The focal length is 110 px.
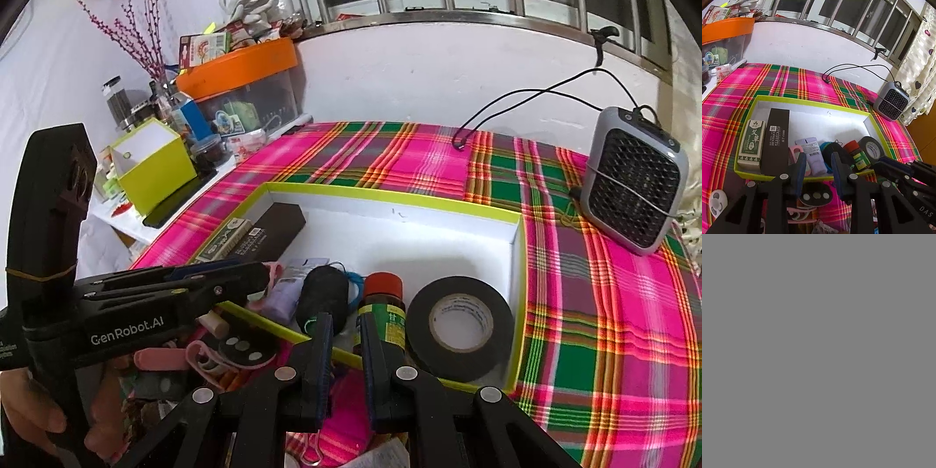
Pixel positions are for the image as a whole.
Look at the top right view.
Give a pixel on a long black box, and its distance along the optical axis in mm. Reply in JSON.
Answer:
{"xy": [777, 140], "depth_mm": 146}

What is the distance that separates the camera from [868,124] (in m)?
0.280

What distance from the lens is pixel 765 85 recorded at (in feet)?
0.927

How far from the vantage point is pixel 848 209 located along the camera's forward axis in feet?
0.401

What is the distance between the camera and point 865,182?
2.60 inches

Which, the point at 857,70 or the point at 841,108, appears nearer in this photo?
the point at 841,108

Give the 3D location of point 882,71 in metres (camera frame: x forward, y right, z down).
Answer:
(0.598, 0.412, -0.311)

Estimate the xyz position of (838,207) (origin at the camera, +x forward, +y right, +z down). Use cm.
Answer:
(12.3, 3.0, 13.6)

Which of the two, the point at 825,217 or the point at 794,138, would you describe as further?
the point at 794,138

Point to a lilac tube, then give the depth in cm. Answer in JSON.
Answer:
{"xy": [813, 154], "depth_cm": 15.5}

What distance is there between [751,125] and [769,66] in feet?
1.107

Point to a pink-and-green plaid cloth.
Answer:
(712, 117)

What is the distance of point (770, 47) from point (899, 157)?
0.692 metres

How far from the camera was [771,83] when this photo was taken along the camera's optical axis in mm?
296

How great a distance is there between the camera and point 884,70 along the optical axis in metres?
0.598

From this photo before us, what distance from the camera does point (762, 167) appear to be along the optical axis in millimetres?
113

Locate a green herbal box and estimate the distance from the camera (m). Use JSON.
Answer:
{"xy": [751, 142], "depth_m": 0.124}

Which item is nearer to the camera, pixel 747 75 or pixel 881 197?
pixel 881 197

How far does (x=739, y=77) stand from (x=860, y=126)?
40.4 centimetres

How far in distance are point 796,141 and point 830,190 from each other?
0.097m

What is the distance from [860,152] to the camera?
16.9 cm

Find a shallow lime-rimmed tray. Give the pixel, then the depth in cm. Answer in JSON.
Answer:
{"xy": [802, 103], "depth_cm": 22.4}
